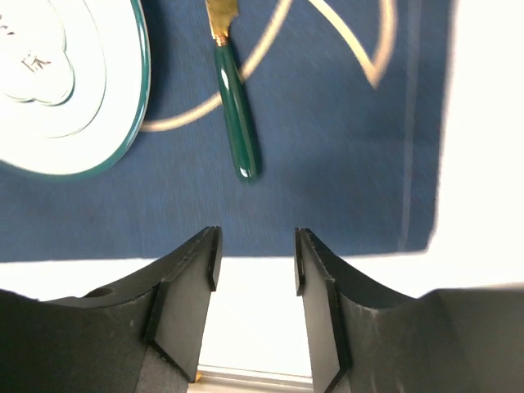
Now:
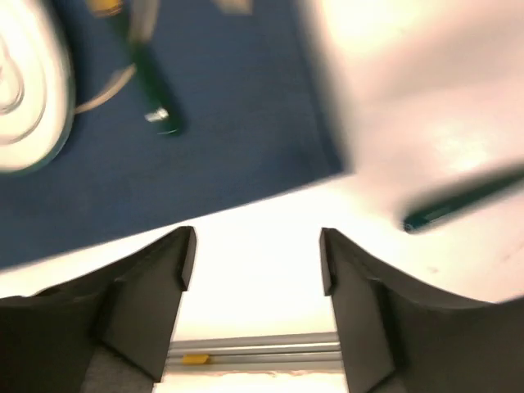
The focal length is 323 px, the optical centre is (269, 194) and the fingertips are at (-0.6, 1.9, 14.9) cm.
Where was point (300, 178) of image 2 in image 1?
[370, 247]
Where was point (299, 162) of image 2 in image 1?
[375, 230]
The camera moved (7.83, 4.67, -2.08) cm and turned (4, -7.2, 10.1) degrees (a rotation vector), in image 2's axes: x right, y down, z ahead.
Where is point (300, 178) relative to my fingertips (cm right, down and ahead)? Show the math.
Match in image 1: (370, 247)
Lens distortion: small
With the camera's turn undone = (370, 247) rotated by (-4, 7.2, -10.1) degrees = (429, 250)
Shift in x = 429 − 300 = 129 px
Pixels from centre = 429 − 269 = 160 px
Depth = (focal length × move right − pixels from centre × move ahead) ÷ shift = (323 × 7.83 − 160 × (-2.08)) ÷ 129 = (2529.09 − (-332.8)) ÷ 129 = 2861.89 ÷ 129 = 22.2 cm
Right of the camera = (x − centre x) × depth ÷ focal length = (300 − 269) × 22.2 ÷ 323 = 2.1 cm
Down from the camera = (y − centre y) × depth ÷ focal length = (178 − 194) × 22.2 ÷ 323 = -1.1 cm
From the fingertips = (right, down, depth) − fingertips = (2.1, -1.1, 22.2) − (-0.6, 1.9, 14.9) = (2.7, -3.0, 7.3) cm
Would the fingertips close on that exact spot? no
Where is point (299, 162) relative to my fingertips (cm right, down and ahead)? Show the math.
Match in image 1: (375, 230)
Lens distortion: small
With the camera's turn undone = (375, 230) rotated by (-4, 7.2, -10.1) degrees = (430, 231)
Shift in x = 430 − 299 = 131 px
Pixels from centre = 430 − 269 = 161 px
Depth = (focal length × move right − pixels from centre × move ahead) ÷ shift = (323 × 7.83 − 161 × (-2.08)) ÷ 131 = (2529.09 − (-334.88)) ÷ 131 = 2863.97 ÷ 131 = 21.9 cm
Right of the camera = (x − centre x) × depth ÷ focal length = (299 − 269) × 21.9 ÷ 323 = 2.0 cm
Down from the camera = (y − centre y) × depth ÷ focal length = (162 − 194) × 21.9 ÷ 323 = -2.2 cm
From the fingertips = (right, down, depth) − fingertips = (2.0, -2.2, 21.9) − (-0.6, 1.9, 14.9) = (2.6, -4.1, 7.0) cm
Would the fingertips close on that exact spot? no
